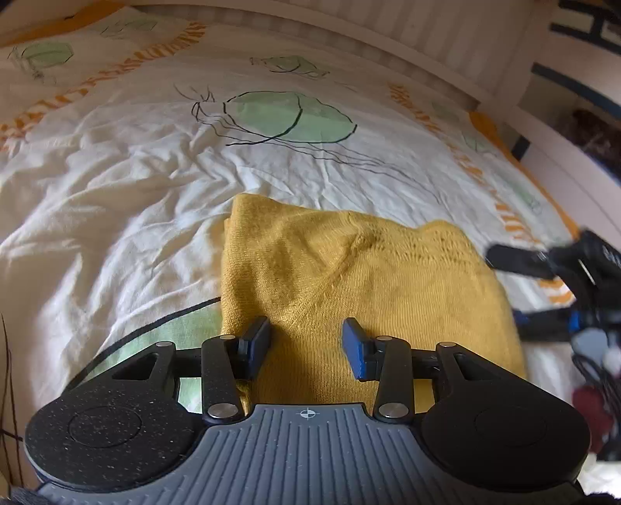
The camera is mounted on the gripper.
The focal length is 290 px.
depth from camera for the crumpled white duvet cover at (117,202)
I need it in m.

0.179 meters.

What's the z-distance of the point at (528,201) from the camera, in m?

0.583 meters.

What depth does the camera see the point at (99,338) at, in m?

0.117 meters.

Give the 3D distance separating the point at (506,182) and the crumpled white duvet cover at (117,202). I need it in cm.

81.2 centimeters.

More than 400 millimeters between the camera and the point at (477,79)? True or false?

True.

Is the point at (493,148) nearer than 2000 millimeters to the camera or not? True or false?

True.

